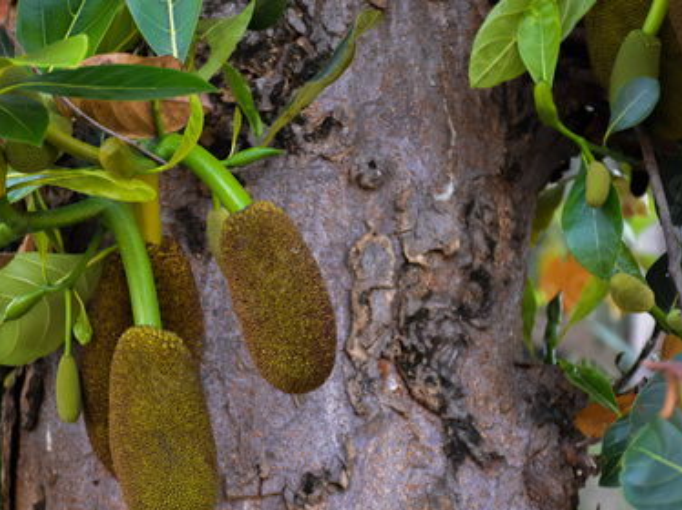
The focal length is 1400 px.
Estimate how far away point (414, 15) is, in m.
1.395
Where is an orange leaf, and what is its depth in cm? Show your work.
Location: (602, 416)
Endpoints: (580, 428), (635, 396)
Span in the image = sqrt((635 - 580)**2 + (428 - 396)**2) = 64 px
Real span ~ 6.2 cm
Distance from the camera = focal length * real span / span in the image = 1400 * 6.2 / 64 = 135.6 cm
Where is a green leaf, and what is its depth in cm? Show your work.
Location: (117, 82)
Endpoints: (11, 86), (217, 90)
Span in the image = sqrt((217 - 11)**2 + (90 - 86)**2) = 206 px
Real span ~ 14.7 cm
Distance from the camera = focal length * real span / span in the image = 1400 * 14.7 / 206 = 99.9 cm
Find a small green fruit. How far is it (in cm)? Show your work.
Location: (68, 390)
Endpoints: (66, 356), (70, 421)
Span in the image = sqrt((70 - 66)**2 + (421 - 356)**2) = 65 px
Real span ~ 5.5 cm
Distance from the camera = focal length * real span / span in the image = 1400 * 5.5 / 65 = 118.5 cm
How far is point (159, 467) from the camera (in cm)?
102.7
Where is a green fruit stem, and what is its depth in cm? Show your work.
Location: (134, 263)
Endpoints: (117, 203), (152, 326)
Span in the image = sqrt((152 - 117)**2 + (326 - 203)**2) = 128 px
Real span ~ 10.5 cm
Distance from the camera = focal length * real span / span in the image = 1400 * 10.5 / 128 = 114.8 cm
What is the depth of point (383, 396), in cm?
127.0
